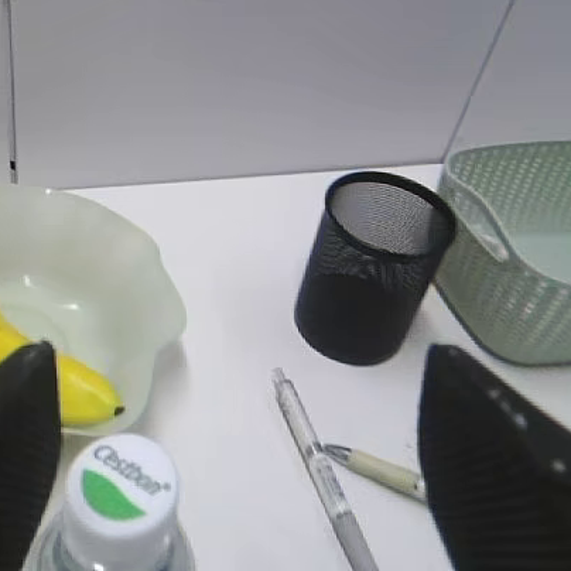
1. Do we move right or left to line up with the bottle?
Left
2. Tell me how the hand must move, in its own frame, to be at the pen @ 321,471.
5.0 centimetres right, then 19.4 centimetres down, then 20.2 centimetres forward
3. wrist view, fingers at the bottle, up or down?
Down
